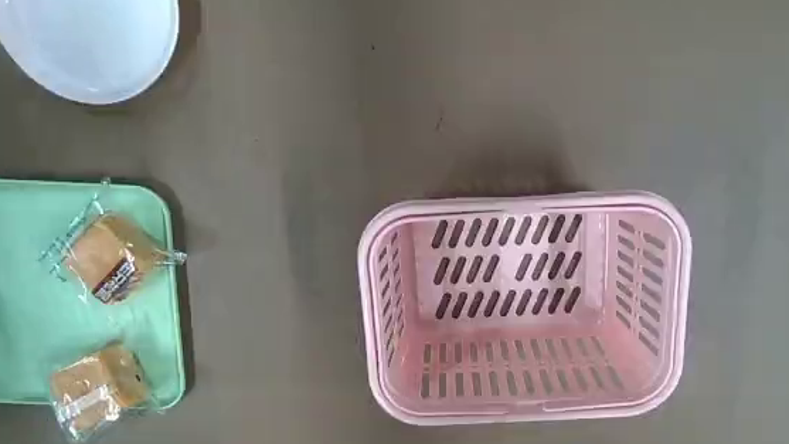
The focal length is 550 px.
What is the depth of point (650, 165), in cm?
57.6
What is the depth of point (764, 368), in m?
0.634
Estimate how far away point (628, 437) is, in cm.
66.0
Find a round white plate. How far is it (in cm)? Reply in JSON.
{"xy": [85, 0], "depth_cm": 53.8}
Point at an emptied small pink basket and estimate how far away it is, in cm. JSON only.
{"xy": [513, 308], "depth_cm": 62.0}
